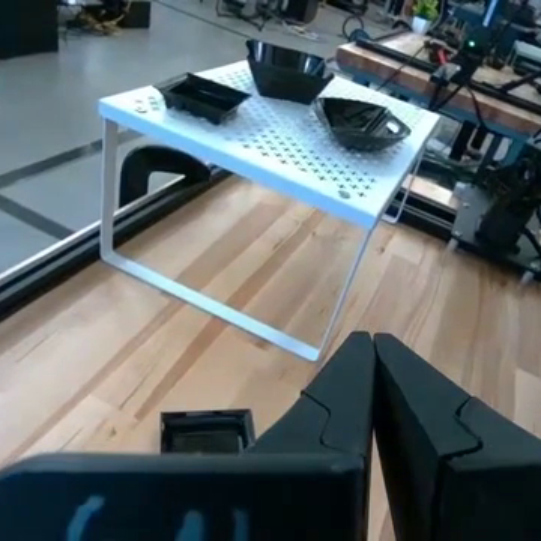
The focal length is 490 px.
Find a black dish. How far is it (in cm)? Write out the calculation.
Pixel: (292, 80)
Opposite edges: (250, 66), (326, 84)
Size in the image = sqrt((326 - 250)**2 + (84 - 66)**2) = 78 px
Actual size ~ 7.4 cm
Distance from the camera = focal length * actual size / size in the image = 490 * 7.4 / 78 = 46.5 cm
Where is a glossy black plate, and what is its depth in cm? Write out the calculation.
Pixel: (196, 95)
Opposite edges: (167, 85), (237, 110)
Size in the image = sqrt((237 - 167)**2 + (110 - 85)**2) = 74 px
Actual size ~ 5.9 cm
Distance from the camera = focal length * actual size / size in the image = 490 * 5.9 / 74 = 39.1 cm
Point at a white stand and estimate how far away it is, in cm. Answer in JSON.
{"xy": [272, 145], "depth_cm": 39.0}
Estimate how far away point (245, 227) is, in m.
0.568
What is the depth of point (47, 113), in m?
2.486
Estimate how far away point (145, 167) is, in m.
0.566
